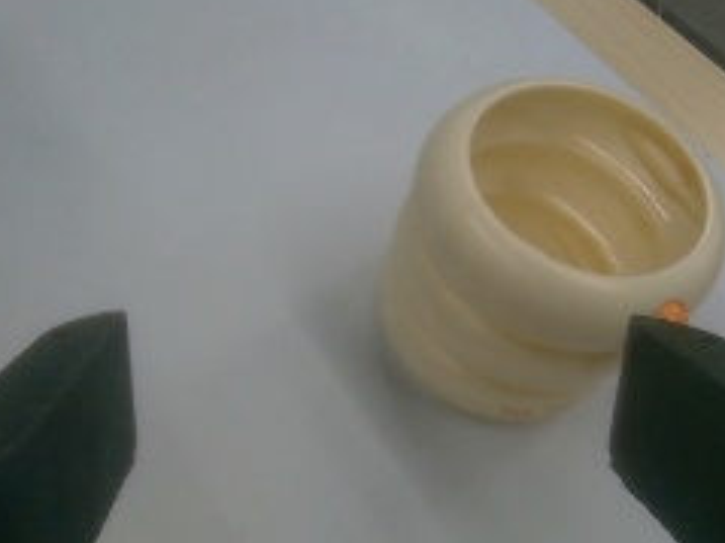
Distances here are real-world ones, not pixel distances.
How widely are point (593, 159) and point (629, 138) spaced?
1.4cm

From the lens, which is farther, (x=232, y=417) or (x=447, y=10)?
(x=447, y=10)

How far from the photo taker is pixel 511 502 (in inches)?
10.35

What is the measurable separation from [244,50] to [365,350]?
0.640 feet

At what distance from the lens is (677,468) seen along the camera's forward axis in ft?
0.290

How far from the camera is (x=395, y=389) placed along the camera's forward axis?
0.919 ft

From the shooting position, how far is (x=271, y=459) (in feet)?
0.836

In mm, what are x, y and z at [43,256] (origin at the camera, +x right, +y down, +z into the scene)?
(-142, -7, 284)

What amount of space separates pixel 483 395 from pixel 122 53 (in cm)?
26.6

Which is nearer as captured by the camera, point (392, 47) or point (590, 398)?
point (590, 398)

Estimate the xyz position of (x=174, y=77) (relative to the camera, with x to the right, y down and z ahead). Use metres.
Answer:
(-0.102, -0.105, 0.355)

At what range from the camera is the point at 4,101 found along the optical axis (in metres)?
0.327

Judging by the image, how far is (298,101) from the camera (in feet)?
1.185

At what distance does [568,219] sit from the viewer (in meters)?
0.267

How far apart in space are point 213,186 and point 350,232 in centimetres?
7.0

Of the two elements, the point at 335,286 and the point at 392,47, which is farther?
the point at 392,47

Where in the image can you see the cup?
(550,244)

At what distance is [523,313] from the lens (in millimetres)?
212
